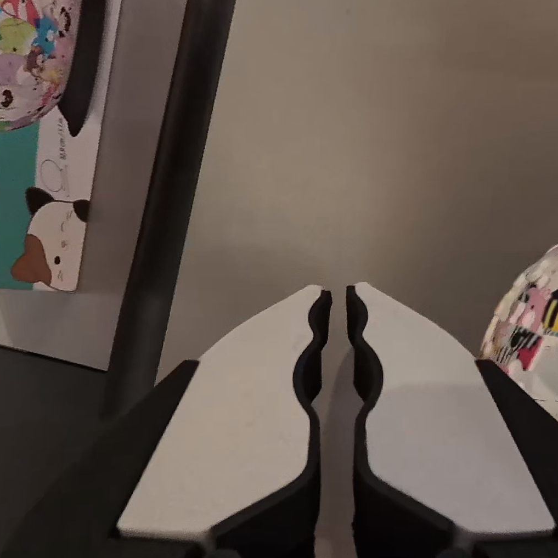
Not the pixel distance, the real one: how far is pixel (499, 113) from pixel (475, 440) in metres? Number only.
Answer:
0.175
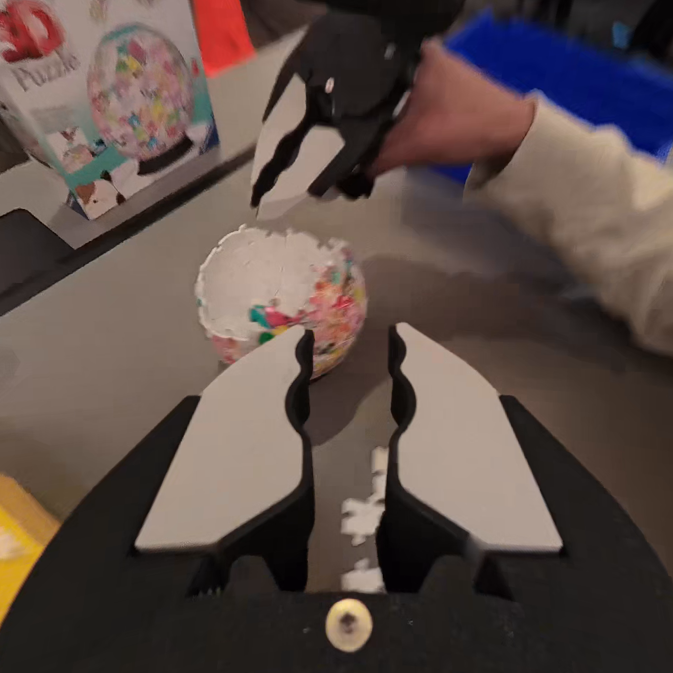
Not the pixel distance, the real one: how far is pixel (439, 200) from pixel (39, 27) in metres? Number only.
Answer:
0.397
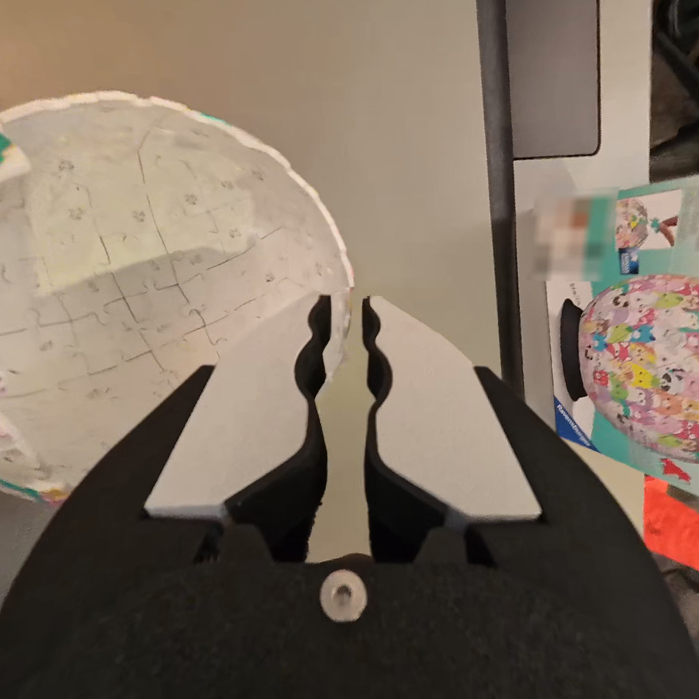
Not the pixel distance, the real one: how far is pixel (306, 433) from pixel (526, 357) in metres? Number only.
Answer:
0.273
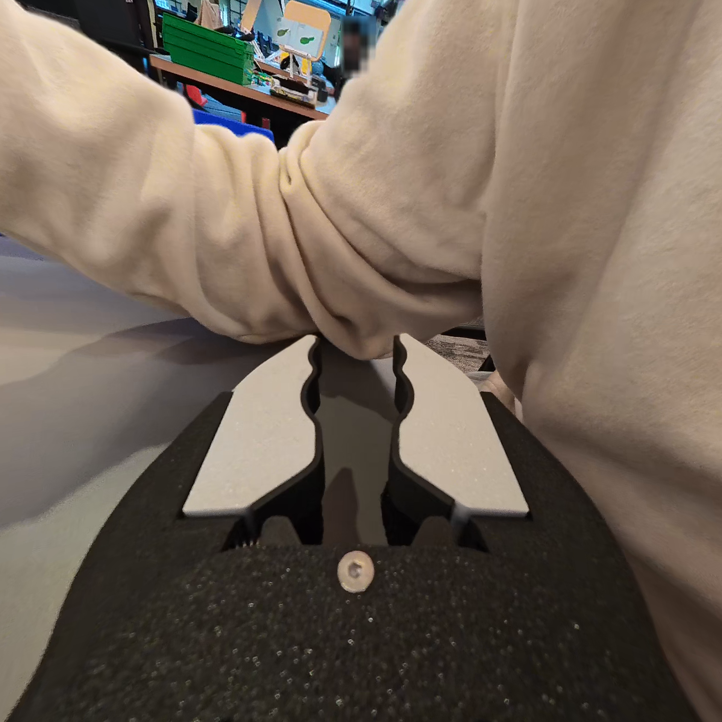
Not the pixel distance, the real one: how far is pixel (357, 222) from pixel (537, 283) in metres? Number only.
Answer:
0.105
